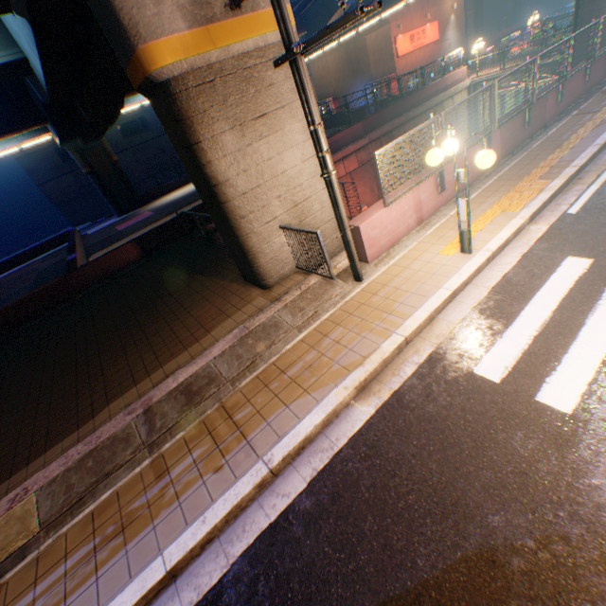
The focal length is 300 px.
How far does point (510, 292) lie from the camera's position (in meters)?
5.23

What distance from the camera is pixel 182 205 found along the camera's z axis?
2309cm

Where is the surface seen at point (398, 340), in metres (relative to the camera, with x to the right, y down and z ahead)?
(1.55, 0.61, 4.95)

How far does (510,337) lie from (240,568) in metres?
4.64

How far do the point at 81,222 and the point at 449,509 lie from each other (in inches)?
2036

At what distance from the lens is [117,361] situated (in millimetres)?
7250

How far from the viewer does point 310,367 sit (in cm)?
514

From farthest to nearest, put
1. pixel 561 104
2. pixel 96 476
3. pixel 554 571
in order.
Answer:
pixel 561 104 → pixel 96 476 → pixel 554 571

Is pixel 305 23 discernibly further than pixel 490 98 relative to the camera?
Yes

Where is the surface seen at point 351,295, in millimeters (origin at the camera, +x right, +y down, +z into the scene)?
(1028, -150, 6391)

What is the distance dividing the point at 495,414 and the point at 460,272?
291 cm

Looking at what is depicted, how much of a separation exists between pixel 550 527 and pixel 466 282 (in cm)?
386

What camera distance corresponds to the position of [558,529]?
108 inches

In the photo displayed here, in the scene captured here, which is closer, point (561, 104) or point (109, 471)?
point (109, 471)

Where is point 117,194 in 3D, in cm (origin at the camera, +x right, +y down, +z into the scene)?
(-1846, -1081, 3022)

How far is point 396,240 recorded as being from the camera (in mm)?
7426

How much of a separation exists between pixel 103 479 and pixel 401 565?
4.38 m

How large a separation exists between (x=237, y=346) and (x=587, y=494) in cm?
518

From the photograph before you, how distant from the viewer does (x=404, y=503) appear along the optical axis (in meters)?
3.32

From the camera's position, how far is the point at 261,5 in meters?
5.59

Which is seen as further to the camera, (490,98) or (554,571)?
(490,98)

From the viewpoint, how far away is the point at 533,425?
3.49m

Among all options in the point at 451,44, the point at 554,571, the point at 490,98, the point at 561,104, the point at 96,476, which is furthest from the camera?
the point at 451,44
